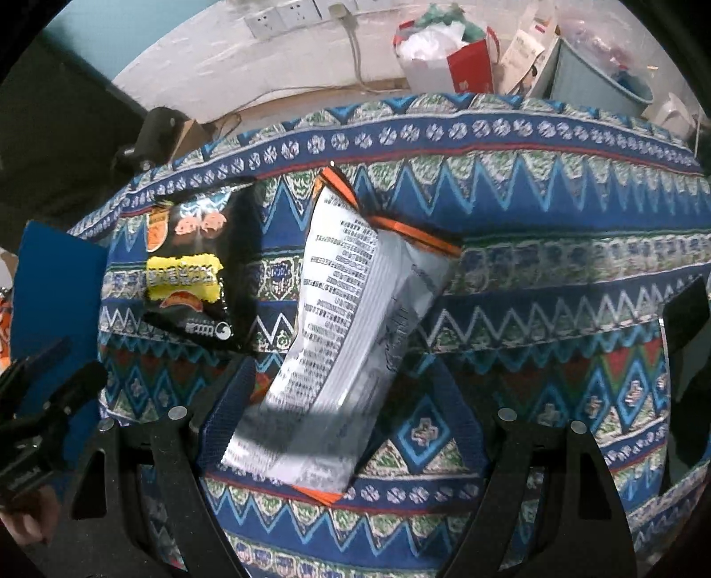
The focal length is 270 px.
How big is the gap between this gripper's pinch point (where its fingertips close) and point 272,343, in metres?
0.05

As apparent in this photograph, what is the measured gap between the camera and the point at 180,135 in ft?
2.21

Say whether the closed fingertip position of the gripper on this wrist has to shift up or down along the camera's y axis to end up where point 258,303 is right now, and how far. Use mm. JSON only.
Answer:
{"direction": "up", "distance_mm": 27}

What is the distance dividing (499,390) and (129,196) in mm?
334

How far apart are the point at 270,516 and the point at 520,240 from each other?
230 millimetres

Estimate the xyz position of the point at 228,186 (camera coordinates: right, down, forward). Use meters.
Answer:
(-0.073, -0.064, 0.153)

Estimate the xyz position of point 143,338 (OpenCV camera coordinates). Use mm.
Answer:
(-160, 40, 173)

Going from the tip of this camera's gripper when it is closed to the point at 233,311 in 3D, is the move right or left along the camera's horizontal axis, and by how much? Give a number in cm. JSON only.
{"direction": "left", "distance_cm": 6.4}

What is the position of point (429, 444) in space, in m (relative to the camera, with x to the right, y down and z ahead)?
(0.046, 0.084, 0.125)

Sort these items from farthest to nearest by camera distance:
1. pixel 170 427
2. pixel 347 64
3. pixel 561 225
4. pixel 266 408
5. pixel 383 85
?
pixel 383 85 > pixel 347 64 > pixel 561 225 > pixel 266 408 > pixel 170 427

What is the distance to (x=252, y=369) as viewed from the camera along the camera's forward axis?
0.340 feet

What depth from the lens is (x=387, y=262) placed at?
0.326 feet

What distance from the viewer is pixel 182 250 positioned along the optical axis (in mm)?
146

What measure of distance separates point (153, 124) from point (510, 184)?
0.95 metres

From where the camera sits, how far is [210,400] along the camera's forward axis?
0.08 m

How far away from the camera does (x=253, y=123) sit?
71.9cm

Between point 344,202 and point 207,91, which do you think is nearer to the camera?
point 344,202

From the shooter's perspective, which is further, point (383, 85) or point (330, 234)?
point (383, 85)

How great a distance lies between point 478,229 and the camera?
13.0 cm

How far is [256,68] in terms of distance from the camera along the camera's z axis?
54.1 centimetres

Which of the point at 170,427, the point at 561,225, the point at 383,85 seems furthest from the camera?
the point at 383,85

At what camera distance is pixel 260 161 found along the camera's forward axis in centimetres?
15.9

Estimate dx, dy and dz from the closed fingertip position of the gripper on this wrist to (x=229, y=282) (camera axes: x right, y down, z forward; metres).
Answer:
(-0.066, -0.039, 0.017)

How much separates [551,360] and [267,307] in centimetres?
16.7

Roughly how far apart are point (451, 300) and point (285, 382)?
0.298ft

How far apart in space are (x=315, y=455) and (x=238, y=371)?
4.7 cm

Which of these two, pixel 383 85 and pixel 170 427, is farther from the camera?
pixel 383 85
